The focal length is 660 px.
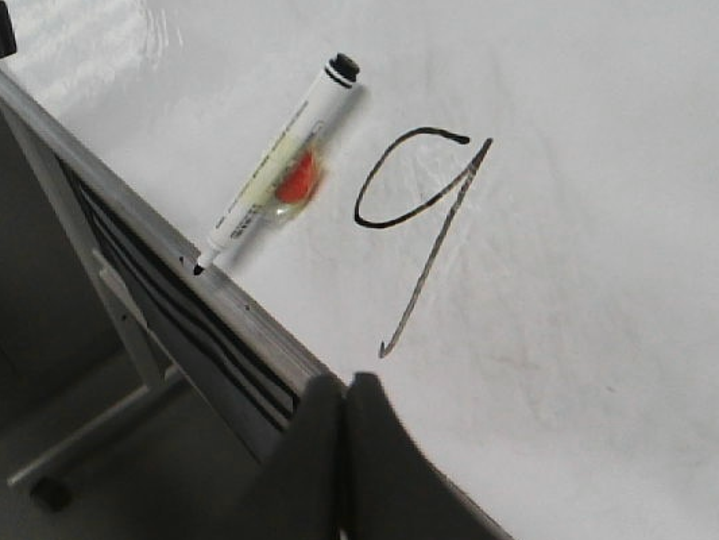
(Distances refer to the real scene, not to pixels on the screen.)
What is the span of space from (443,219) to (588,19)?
0.306 feet

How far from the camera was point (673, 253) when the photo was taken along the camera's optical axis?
0.222 metres

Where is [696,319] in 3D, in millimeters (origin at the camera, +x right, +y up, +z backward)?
(109, -16, -218)

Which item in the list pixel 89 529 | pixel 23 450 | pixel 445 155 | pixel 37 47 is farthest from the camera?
pixel 23 450

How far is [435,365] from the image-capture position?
27.6 cm

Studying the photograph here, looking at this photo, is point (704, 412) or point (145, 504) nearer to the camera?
point (704, 412)

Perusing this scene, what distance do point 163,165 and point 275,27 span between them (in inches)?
4.61

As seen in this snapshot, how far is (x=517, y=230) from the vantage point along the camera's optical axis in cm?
25.7

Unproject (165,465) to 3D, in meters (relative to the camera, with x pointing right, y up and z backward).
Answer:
(-0.374, -0.374, -1.287)

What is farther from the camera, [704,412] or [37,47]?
[37,47]

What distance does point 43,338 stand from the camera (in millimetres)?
1269

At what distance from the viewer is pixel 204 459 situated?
128.4cm

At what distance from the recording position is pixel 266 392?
0.433 m

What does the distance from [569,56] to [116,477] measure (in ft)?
4.149

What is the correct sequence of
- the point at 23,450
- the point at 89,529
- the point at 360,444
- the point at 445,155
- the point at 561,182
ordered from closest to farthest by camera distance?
the point at 360,444 < the point at 561,182 < the point at 445,155 < the point at 89,529 < the point at 23,450

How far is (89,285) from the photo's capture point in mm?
1259

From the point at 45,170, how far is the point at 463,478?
2.625ft

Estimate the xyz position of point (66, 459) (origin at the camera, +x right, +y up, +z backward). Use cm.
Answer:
(-56.4, -36.4, -128.9)

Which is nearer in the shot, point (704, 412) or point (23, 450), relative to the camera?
point (704, 412)

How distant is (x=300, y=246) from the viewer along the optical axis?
329 millimetres

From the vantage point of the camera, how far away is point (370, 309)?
29.9 centimetres

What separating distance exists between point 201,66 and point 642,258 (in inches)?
10.80

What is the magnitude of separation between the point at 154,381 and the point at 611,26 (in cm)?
123.0
